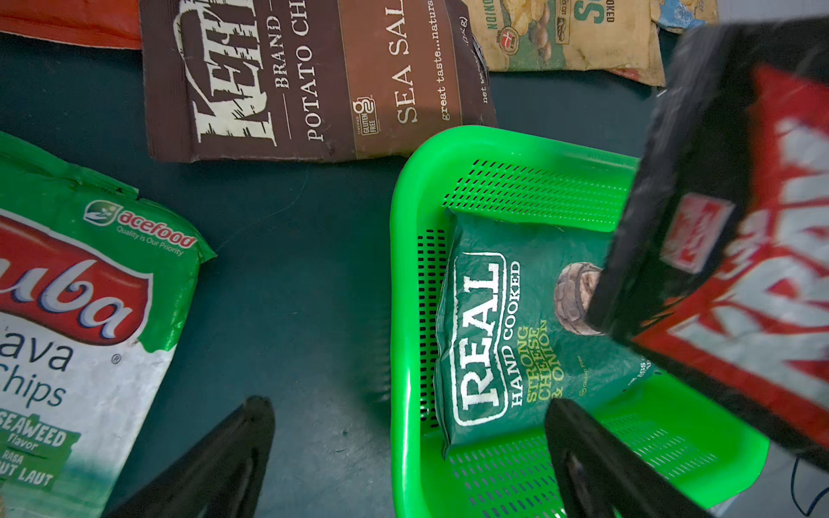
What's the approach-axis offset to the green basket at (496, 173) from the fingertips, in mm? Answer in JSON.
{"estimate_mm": 167}

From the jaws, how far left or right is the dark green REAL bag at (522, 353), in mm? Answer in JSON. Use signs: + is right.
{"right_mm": 103}

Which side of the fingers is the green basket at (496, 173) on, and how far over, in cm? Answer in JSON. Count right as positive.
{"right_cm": 6.8}

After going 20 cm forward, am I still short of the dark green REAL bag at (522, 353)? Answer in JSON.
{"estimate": false}

